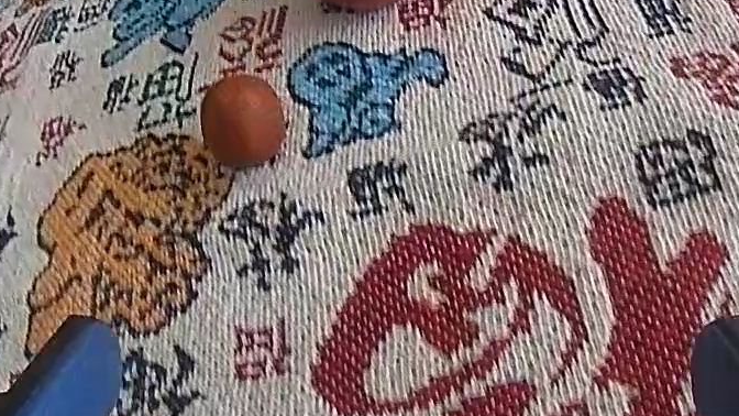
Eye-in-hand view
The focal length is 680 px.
Prompt: Determine whether the small brown round fruit at column 241, row 110 is narrower than 53 millimeters. Return JSON.
Response: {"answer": true}

